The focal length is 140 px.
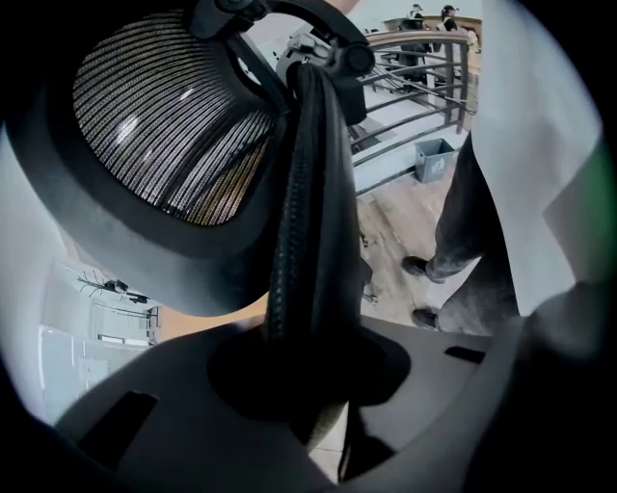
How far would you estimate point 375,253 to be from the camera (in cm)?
100.9

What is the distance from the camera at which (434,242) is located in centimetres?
82.7

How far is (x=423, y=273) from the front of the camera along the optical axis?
30.17 inches

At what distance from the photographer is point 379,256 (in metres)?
0.988

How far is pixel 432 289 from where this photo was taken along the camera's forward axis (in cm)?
74.4

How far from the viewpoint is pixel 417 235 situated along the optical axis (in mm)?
900

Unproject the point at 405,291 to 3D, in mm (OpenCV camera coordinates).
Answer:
(661, 330, 827)

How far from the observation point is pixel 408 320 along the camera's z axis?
75.4cm

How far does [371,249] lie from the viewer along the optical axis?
1.031 meters

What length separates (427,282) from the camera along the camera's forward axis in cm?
77.3

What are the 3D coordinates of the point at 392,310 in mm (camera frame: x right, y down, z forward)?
(574, 456, 823)
